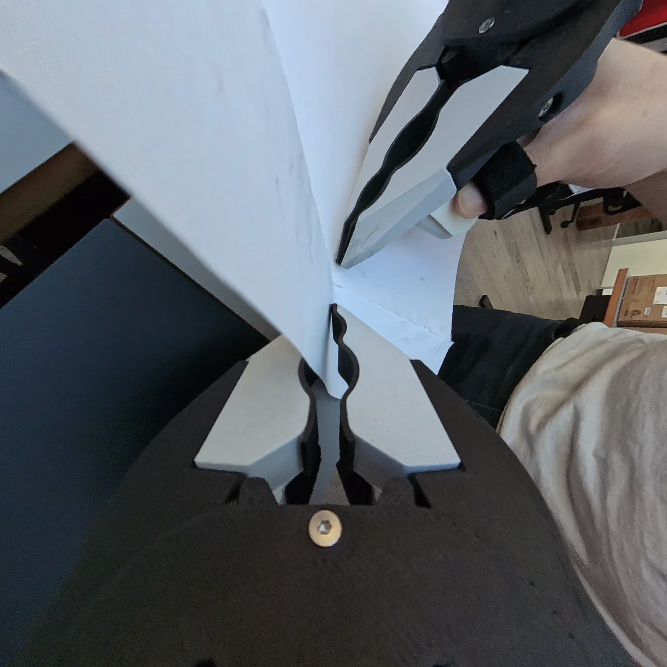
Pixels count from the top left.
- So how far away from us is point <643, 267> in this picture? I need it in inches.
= 143.8
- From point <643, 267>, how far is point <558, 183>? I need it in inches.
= 208.0
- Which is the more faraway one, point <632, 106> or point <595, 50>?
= point <632, 106>
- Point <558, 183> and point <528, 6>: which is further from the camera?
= point <558, 183>
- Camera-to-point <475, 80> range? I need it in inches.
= 4.7
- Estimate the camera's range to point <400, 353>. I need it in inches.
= 3.9
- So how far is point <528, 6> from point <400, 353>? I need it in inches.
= 5.6
